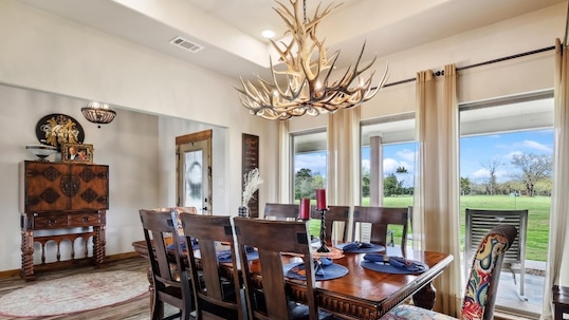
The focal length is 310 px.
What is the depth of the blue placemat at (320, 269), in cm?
175.2
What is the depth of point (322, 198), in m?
2.166
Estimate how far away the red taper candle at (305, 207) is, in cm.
213.9
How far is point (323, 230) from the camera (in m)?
2.289
